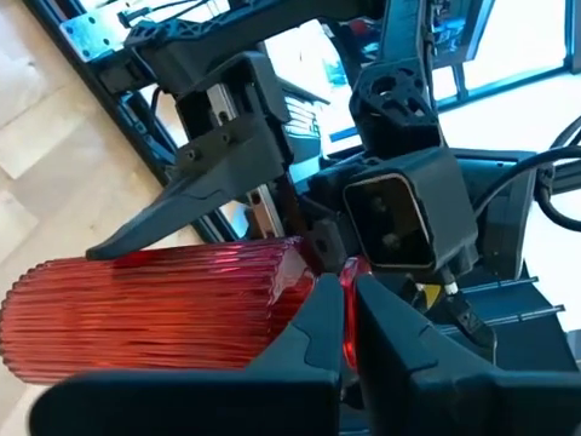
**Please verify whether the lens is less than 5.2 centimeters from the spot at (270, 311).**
no

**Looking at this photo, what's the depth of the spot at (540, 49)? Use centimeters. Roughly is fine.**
around 299 centimeters

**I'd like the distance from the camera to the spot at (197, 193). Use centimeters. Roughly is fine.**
around 16 centimeters

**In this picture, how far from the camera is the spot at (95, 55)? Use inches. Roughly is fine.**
around 22 inches

